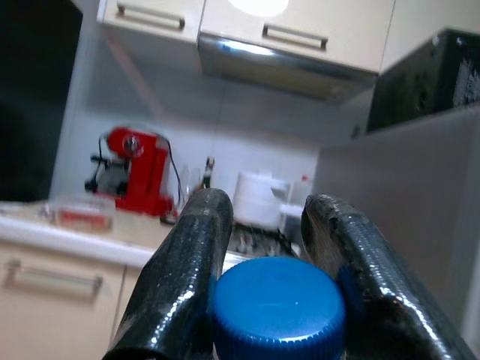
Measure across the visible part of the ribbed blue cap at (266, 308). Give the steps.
Real size ≈ 2.6 cm
Endpoints: (214, 308), (343, 308)
Size in the image = 343 - 214 = 129 px
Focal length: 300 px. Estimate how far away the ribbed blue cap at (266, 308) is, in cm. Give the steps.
Depth = focal length * real size / size in the image = 300 * 2.6 / 129 = 6.0 cm
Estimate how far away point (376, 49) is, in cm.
96.4
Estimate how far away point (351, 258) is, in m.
0.064
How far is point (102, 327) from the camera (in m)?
0.707
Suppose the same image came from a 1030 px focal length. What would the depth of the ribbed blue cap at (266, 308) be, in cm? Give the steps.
Depth = focal length * real size / size in the image = 1030 * 2.6 / 129 = 20.8 cm
